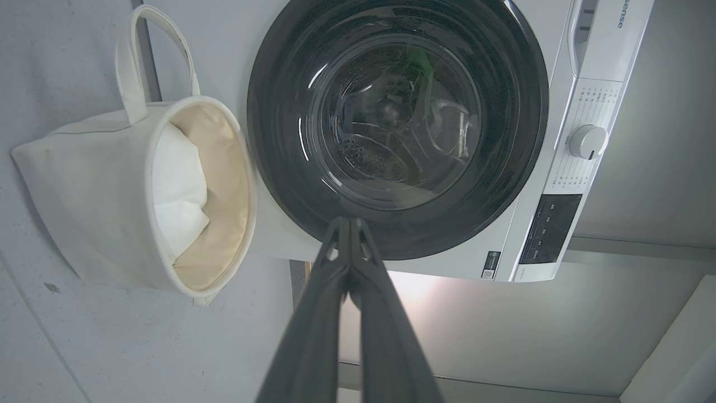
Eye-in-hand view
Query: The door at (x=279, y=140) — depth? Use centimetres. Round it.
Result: 48 centimetres.
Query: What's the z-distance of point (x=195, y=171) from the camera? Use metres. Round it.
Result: Point (x=195, y=171) sits about 0.49 metres away.
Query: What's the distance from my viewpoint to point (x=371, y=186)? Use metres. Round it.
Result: Point (x=371, y=186) sits about 0.54 metres away.
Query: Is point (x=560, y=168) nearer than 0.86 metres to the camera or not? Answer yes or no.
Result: yes
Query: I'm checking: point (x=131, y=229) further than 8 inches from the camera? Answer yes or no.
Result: yes
